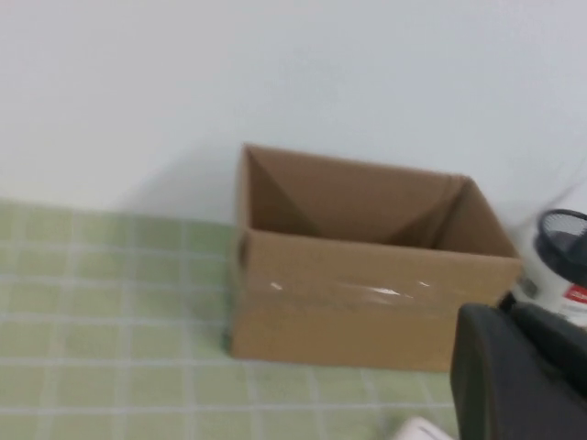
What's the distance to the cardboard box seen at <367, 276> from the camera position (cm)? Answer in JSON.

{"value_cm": 39.3}

